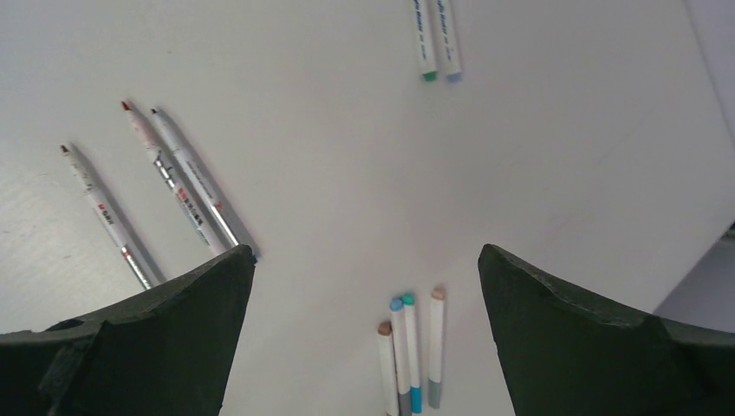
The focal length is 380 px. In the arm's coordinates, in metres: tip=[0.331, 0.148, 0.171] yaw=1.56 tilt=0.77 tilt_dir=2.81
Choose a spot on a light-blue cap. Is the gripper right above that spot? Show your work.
Light-blue cap: at (396, 303)
Spot straight below the gripper: (308, 196)
Gap right in the image ≈ 0.076 m
Gap up in the image ≈ -0.100 m
Image right, in the arm's axes = (cos(yaw), sin(yaw)) = (cos(1.56), sin(1.56)) = (0.011, 1.000)
Image up, in the arm's axes = (-sin(yaw), cos(yaw)) = (-1.000, 0.011)
Move = gap right × image right + gap up × image up = 0.076 × (0.011, 1.000) + (-0.100) × (-1.000, 0.011) = (0.101, 0.075) m
Goal = tip + move = (0.331, 0.148) + (0.101, 0.075) = (0.432, 0.223) m
Length of the move = √(0.101² + 0.075²) = 0.126 m
Lined up (within 0.02 m)? 0.126 ≥ 0.02, so no
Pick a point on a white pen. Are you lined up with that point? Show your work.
White pen: at (108, 217)
Spot straight below the gripper: (308, 196)
Gap right in the image ≈ -0.140 m
Gap up in the image ≈ -0.009 m
Image right, in the arm's axes = (cos(yaw), sin(yaw)) = (cos(1.56), sin(1.56)) = (0.011, 1.000)
Image up, in the arm's axes = (-sin(yaw), cos(yaw)) = (-1.000, 0.011)
Move = gap right × image right + gap up × image up = -0.140 × (0.011, 1.000) + (-0.009) × (-1.000, 0.011) = (0.007, -0.140) m
Goal = tip + move = (0.331, 0.148) + (0.007, -0.140) = (0.338, 0.008) m
Length of the move = √(0.007² + (-0.140)²) = 0.140 m
Lined up (within 0.02 m)? 0.140 ≥ 0.02, so no
